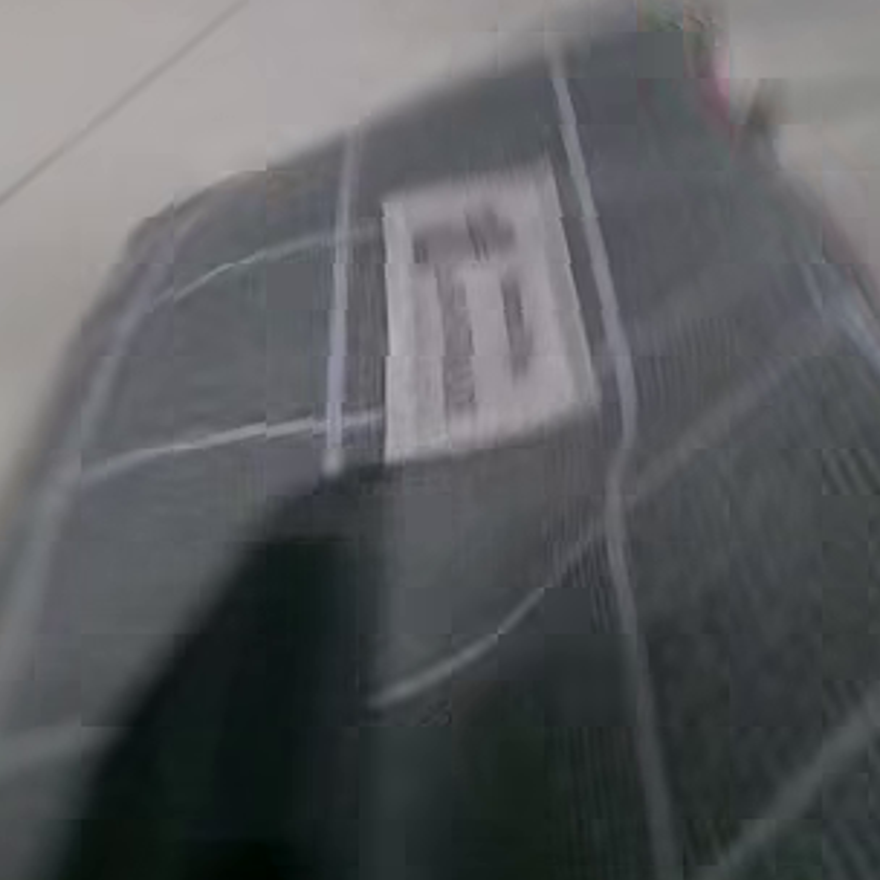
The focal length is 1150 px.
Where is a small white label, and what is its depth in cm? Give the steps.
Position in the image: (487, 337)
Edge pixels: (390, 329), (574, 292)
Apparent size = √((574 - 390)² + (329 - 292)²) = 188 px
Real size ≈ 2.1 cm
Depth = focal length · real size / apparent size = 1150 · 2.1 / 188 = 12.8 cm
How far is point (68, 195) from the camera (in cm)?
27.7
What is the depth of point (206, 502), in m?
0.12
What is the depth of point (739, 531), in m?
0.09
